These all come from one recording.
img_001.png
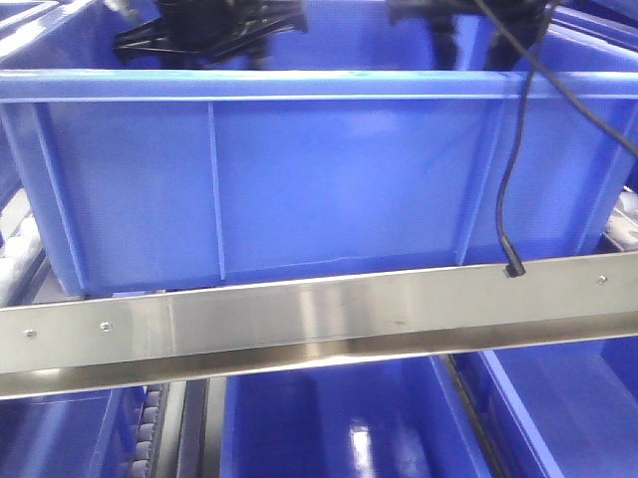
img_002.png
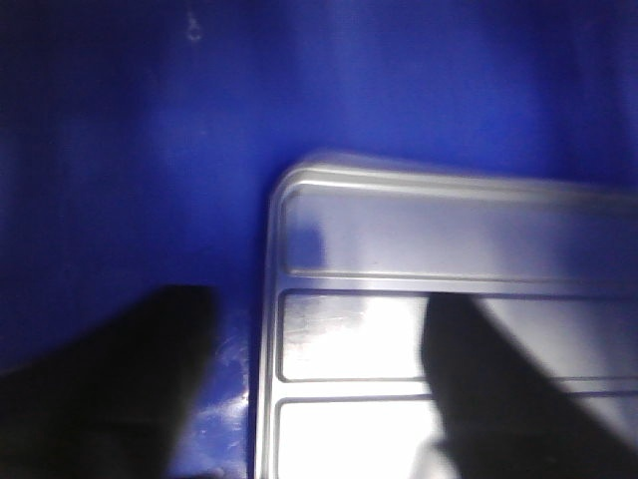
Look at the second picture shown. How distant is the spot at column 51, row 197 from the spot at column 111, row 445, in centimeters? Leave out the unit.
15.9
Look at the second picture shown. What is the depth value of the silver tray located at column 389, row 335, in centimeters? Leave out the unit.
20.0
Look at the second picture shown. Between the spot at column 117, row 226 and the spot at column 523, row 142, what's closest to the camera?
spot at column 117, row 226
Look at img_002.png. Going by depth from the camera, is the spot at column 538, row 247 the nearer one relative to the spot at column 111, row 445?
No
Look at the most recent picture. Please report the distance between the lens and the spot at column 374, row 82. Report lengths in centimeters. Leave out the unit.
23.6
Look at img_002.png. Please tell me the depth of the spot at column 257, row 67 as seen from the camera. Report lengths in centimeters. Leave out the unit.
22.9
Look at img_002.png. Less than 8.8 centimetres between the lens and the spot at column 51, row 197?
No
